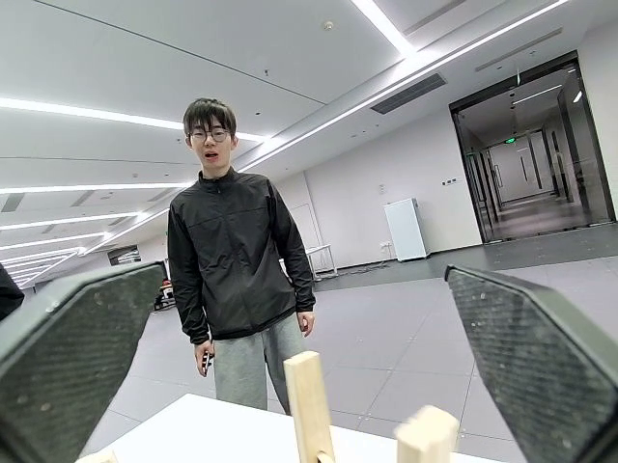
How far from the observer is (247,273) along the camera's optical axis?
3.360ft

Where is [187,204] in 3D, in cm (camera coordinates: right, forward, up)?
(-41.7, 102.2, 15.5)

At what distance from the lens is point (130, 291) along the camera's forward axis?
0.08 meters

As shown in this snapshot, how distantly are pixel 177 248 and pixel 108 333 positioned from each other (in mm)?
1072

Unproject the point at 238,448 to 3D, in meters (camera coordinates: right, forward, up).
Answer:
(-0.129, 0.546, -0.369)

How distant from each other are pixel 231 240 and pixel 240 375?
1.563 ft

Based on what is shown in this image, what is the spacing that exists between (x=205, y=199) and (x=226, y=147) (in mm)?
193

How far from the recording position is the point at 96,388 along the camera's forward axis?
0.209 feet

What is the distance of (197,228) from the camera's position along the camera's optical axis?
1020mm

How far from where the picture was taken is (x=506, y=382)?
0.07 metres

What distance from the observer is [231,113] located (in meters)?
0.96

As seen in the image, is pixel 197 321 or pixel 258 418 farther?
pixel 197 321

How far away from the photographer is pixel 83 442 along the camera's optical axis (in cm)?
6.0

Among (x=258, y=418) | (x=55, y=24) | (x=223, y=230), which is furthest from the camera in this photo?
(x=55, y=24)

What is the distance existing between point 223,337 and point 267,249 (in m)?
0.35

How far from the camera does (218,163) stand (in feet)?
3.18

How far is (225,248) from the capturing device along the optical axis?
101.7 centimetres

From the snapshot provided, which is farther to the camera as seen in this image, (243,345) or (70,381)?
(243,345)

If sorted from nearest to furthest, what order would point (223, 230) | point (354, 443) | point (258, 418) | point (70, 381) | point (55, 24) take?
1. point (70, 381)
2. point (354, 443)
3. point (258, 418)
4. point (223, 230)
5. point (55, 24)

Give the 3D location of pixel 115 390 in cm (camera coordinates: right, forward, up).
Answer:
(-4.7, 7.2, -3.5)

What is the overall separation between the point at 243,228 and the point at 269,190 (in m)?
0.17

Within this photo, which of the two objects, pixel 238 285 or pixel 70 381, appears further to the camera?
pixel 238 285
